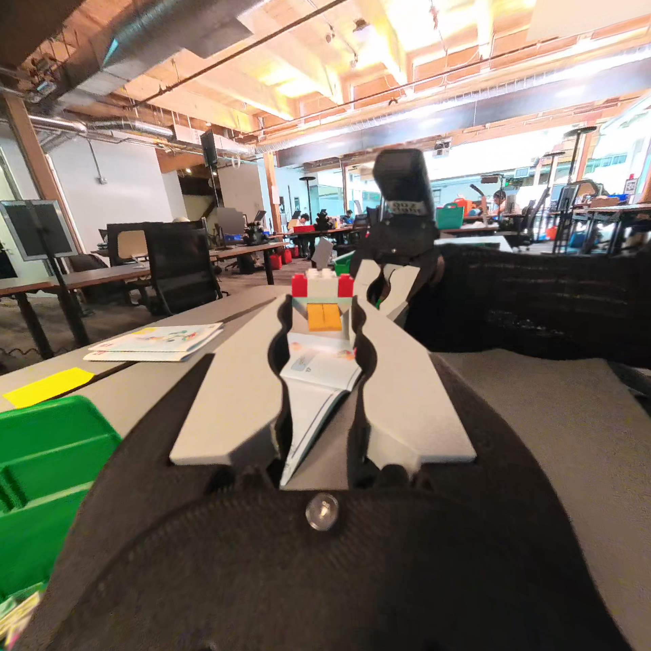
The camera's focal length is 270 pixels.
Q1. The small lego assembly at (322, 299) and the table at (528, 405): distance (centimetres)?
A1. 24 cm

Q2. Which has the larger depth value, the table at (528, 405) or the small lego assembly at (322, 299)?
A2. the table

Q3. The surface at (393, 14) nearer to the lens than the surface at (189, 306)? Write 1 for yes and 0 for no.
A3. 0

Q4. the surface at (414, 359) further from lens than the surface at (109, 274)
Write 1 for yes and 0 for no.
A4. 0

Q5. Please verify whether the lens is less than 200 cm from the surface at (194, 58). Write 1 for yes and 0 for no.
A5. 0

Q6. What's the camera depth reading for the surface at (639, 68) (centimetres)?
A6. 392 cm

Q7. Find the depth of the surface at (390, 170). (in centimetres)
A7. 23 cm

